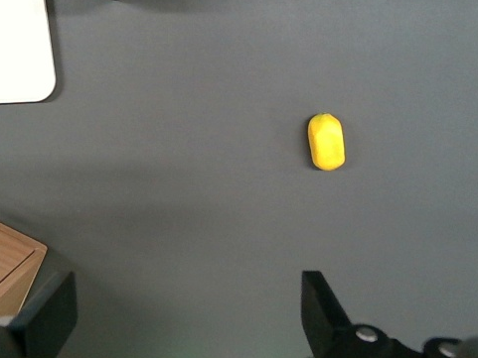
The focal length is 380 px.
What gripper opening do I need for the small yellow fruit? Measure in mm. No need to be exact. 45 millimetres
Give me a length estimate for the small yellow fruit. Measure in mm. No need to be exact. 80 millimetres
